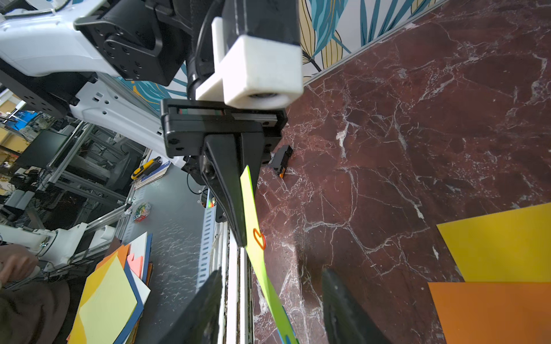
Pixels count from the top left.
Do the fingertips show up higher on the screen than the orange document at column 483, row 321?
Yes.
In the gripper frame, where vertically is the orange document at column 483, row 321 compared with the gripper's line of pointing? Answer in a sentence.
That's 0.148m down, gripper frame.
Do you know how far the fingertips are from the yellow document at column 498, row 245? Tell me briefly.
Roughly 0.310m.
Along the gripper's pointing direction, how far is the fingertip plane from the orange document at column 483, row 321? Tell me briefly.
The orange document at column 483, row 321: 0.060m.
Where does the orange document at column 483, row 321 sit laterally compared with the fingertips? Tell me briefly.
About 0.233m right.
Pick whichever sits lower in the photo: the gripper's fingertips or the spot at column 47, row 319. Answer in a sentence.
In the photo, the spot at column 47, row 319 appears lower than the gripper's fingertips.
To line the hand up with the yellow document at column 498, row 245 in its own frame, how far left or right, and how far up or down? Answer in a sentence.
It's 0.274m right and 0.094m down in the gripper's frame.
